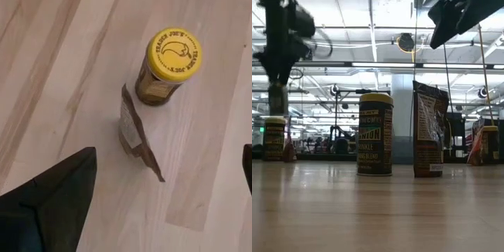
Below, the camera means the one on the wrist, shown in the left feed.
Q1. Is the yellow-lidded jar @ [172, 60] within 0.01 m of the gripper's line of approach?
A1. no

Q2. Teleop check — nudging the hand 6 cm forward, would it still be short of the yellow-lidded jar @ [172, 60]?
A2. yes

